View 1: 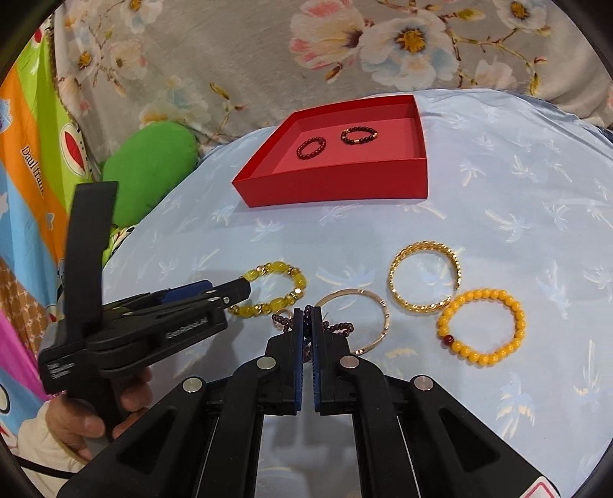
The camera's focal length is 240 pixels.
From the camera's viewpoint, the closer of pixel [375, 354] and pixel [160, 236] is pixel [375, 354].
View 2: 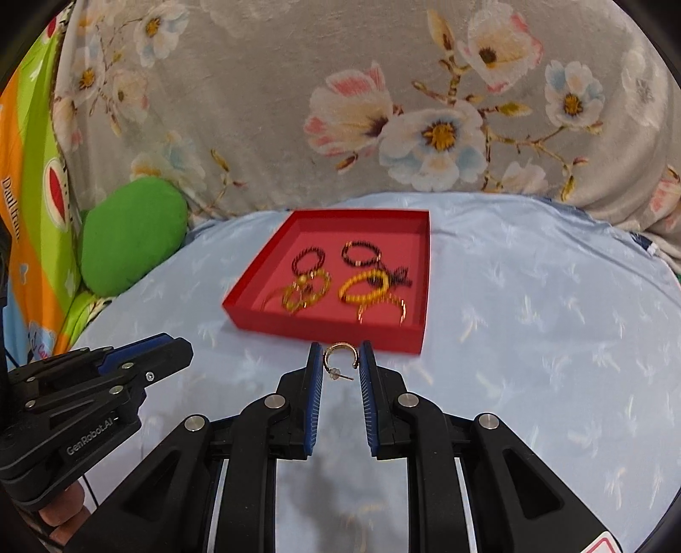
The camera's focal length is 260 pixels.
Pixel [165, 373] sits 113 millimeters from the camera.
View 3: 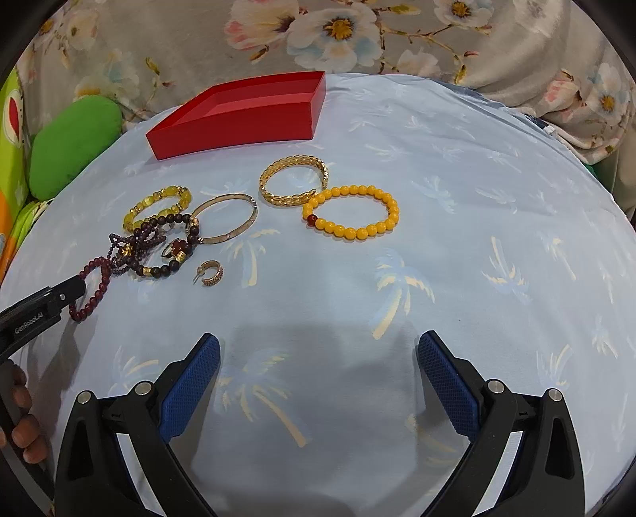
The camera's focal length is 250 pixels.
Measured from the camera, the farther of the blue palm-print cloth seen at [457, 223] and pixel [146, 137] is pixel [146, 137].
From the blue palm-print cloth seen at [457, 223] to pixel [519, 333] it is 94 millimeters.
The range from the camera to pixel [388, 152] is 233 millimeters.
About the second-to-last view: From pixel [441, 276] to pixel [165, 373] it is 339 millimeters.
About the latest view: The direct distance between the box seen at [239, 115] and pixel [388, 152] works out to 176 millimeters.
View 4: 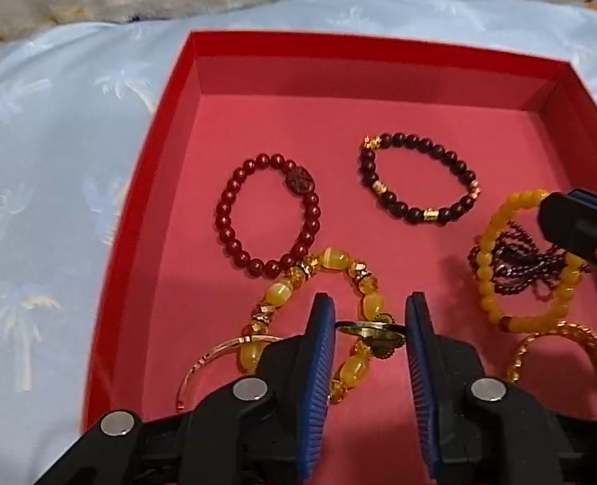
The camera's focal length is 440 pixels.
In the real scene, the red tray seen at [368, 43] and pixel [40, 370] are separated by 243 millimeters, point to point.
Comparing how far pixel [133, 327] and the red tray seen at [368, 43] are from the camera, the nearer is pixel [133, 327].
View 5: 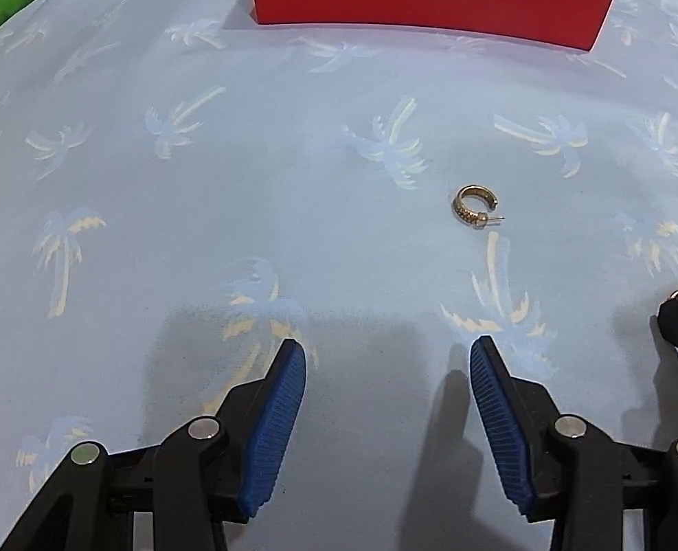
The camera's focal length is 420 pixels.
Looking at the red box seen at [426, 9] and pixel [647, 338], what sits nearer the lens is pixel [647, 338].
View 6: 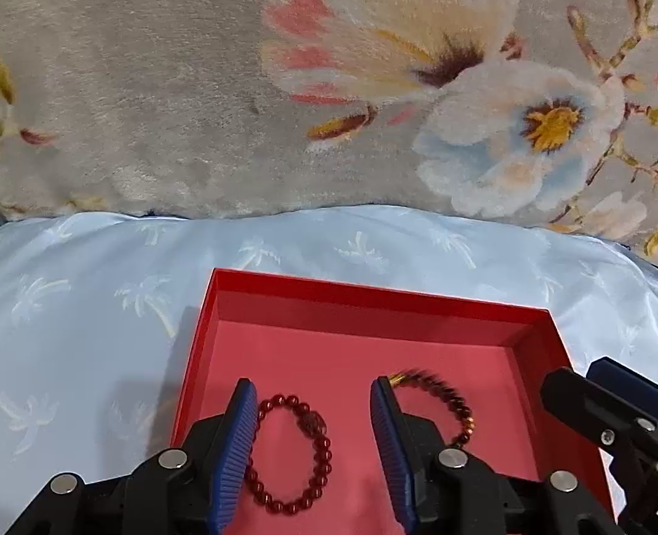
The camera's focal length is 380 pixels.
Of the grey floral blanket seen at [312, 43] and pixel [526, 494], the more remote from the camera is the grey floral blanket seen at [312, 43].
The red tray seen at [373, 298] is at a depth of 237 millimeters.
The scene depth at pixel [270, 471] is 184 millimeters.
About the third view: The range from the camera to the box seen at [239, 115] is 238 millimeters.
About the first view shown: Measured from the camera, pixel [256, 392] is 63 millimeters away.
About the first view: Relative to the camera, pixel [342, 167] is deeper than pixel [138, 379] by 114 millimeters.
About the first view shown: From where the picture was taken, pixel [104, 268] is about 440 millimeters away.
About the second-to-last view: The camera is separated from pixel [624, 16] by 268 millimeters.
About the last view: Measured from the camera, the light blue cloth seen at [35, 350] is 189 millimeters away.
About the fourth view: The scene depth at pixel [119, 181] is 227 millimeters.
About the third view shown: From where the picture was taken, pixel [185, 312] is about 134 millimeters away.
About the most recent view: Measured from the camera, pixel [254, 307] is 240 millimeters away.
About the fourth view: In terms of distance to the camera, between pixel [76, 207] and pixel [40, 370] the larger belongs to pixel [76, 207].
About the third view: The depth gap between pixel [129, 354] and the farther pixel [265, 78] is 261 millimeters.
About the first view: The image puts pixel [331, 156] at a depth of 343 millimeters.
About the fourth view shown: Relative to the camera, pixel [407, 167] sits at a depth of 241 millimeters.
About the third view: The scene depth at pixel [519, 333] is 110 millimeters.
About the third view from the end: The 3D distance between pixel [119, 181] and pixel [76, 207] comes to 28 millimeters.
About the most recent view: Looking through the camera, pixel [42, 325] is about 201 millimeters away.
